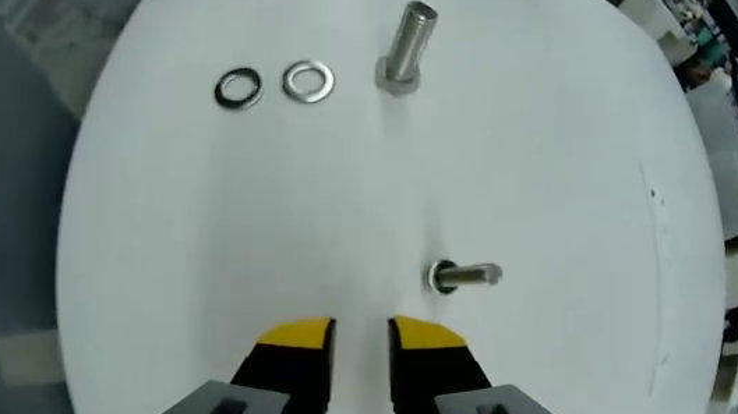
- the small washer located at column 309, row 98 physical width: 0.034 m
